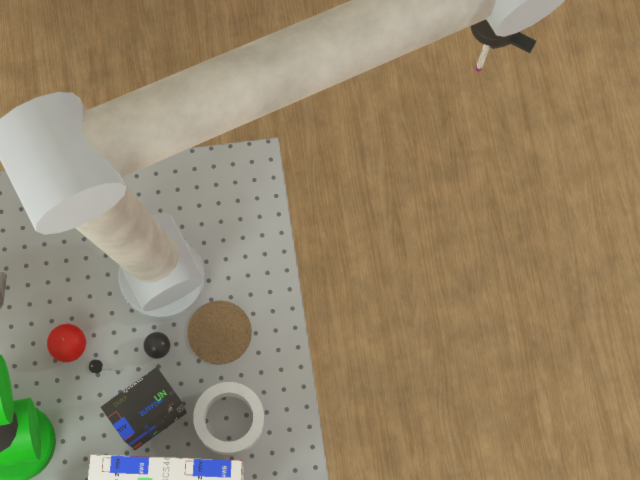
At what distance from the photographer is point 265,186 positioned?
2008mm

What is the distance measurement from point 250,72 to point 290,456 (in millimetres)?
791

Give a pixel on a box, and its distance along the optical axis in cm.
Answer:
(144, 409), 174.3 cm

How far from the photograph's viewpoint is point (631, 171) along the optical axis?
285.8 cm

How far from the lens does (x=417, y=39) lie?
4.512 ft

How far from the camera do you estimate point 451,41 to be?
9.582ft

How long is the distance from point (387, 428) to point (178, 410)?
3.087ft

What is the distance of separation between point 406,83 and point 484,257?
463mm

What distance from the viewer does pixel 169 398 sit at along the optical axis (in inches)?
68.87

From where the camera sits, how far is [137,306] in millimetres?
1909

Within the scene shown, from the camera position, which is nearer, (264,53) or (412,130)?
(264,53)

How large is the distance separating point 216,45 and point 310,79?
1.598m

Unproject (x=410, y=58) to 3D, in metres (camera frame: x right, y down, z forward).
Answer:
(0.219, -0.440, 2.903)

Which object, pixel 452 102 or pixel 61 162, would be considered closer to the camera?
pixel 61 162

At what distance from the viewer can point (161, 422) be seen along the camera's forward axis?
181.2cm

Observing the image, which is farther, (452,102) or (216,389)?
(452,102)

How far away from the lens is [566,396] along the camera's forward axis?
2711 millimetres

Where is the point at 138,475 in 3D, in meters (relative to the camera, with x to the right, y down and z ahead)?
(-0.242, 0.314, 1.596)
